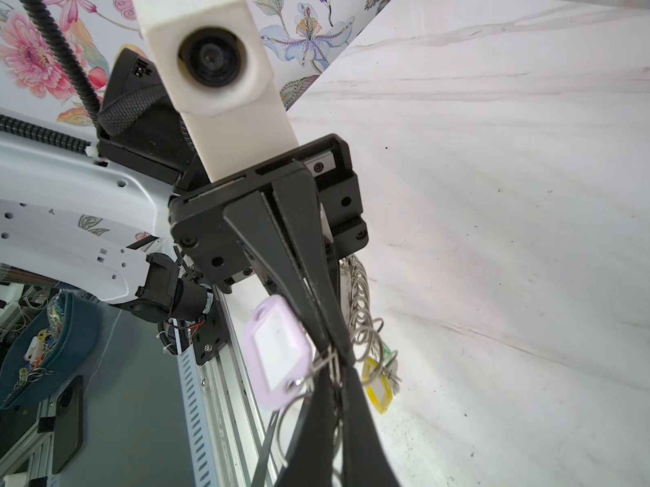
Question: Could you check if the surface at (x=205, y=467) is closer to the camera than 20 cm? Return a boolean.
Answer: false

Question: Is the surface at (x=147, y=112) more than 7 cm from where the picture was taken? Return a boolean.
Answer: true

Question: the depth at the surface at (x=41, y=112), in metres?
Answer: 0.499 m

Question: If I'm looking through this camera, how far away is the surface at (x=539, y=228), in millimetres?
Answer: 292 mm

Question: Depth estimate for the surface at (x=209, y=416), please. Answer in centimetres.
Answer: 42.9 cm

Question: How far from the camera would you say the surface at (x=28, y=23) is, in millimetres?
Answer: 433 mm

